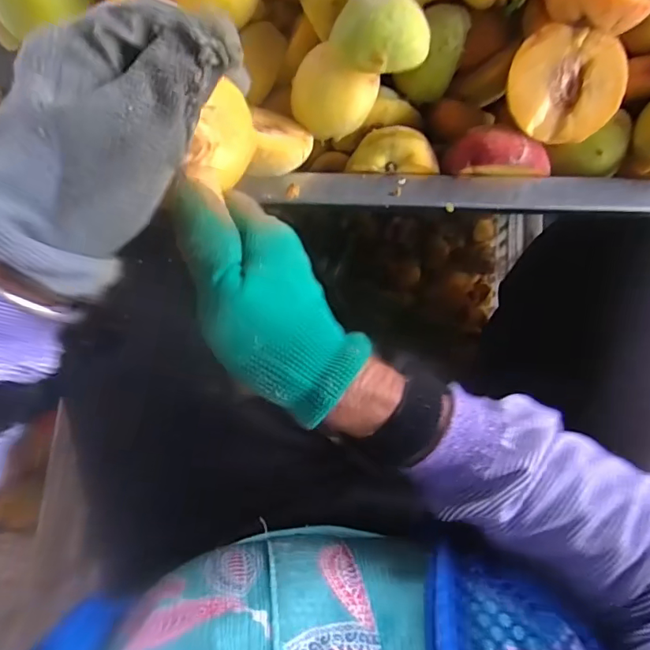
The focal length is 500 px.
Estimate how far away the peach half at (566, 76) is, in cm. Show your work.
Edge pixels: (506, 83), (627, 83)
True size ≈ 7.6 cm
Apparent size = 627 - 506 = 121 px
Depth = focal length * true size / apparent size = 500 * 7.6 / 121 = 31.4 cm
